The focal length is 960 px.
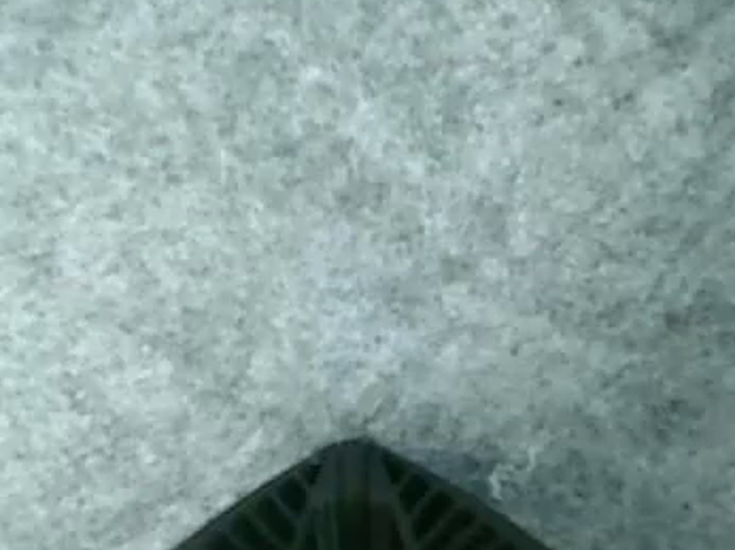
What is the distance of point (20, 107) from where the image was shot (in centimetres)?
13.1

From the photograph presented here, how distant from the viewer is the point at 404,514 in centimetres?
11.0

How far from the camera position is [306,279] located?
0.14 meters

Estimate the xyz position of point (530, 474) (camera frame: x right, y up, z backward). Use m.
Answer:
(0.024, -0.029, -0.139)

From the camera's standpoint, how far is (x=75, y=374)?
5.41 inches

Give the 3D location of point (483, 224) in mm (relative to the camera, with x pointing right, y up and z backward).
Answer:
(16, 7, -134)

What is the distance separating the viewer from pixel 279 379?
13.8 centimetres

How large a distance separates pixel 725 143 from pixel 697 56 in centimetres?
1.3

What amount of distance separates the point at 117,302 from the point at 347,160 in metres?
0.04

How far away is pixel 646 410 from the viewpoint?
0.449ft

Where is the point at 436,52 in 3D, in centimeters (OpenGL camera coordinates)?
(0.9, 3.0, -13.1)

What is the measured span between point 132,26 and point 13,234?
32mm

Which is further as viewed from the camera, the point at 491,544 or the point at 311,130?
the point at 311,130

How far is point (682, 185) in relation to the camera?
13.2 centimetres

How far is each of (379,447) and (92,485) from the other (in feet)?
0.14

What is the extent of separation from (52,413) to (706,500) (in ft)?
0.31

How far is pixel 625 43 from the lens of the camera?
13.0cm

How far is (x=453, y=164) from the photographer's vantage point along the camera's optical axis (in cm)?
13.3

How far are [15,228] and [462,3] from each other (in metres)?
0.07

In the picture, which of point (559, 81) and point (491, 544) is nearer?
point (491, 544)

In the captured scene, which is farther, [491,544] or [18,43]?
[18,43]
